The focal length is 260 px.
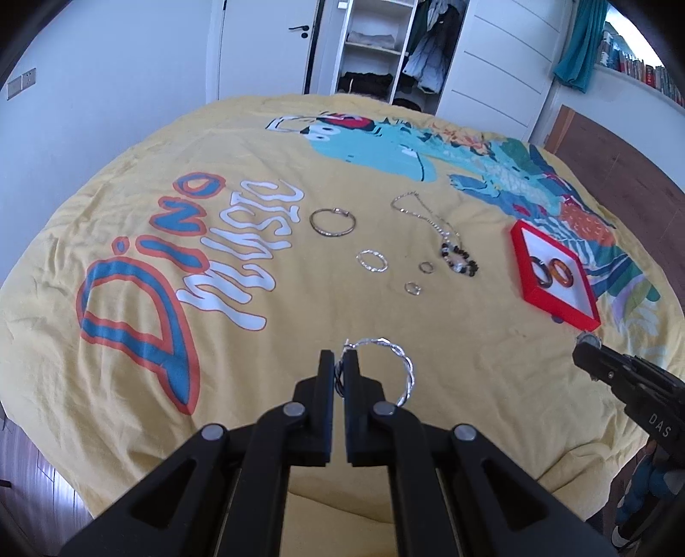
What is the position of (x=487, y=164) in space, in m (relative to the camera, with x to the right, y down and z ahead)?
(0.520, -0.437, 0.741)

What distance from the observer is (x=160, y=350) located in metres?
0.206

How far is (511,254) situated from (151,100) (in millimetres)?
2040

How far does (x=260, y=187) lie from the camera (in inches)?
15.95

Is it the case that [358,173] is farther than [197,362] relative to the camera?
Yes

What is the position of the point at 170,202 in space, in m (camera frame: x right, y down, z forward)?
(-0.278, -0.142, 0.353)

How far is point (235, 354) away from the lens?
22.2 centimetres

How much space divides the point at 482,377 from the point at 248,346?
0.833 ft

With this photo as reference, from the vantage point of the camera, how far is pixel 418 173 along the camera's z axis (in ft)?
1.816

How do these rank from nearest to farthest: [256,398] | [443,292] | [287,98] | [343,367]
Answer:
[343,367] < [256,398] < [443,292] < [287,98]

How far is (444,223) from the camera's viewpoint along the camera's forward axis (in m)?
0.433

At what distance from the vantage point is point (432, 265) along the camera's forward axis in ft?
1.185

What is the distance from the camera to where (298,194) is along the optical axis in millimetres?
413

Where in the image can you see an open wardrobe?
(385, 48)

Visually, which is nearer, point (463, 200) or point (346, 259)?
point (346, 259)

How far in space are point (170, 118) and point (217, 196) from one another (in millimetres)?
1789

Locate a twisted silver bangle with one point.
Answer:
[401,369]

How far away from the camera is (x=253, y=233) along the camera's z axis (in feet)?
1.080

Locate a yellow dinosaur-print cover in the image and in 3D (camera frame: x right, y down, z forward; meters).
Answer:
(257, 342), at (-0.077, 0.050, 0.236)

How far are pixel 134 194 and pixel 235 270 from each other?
12.72 inches
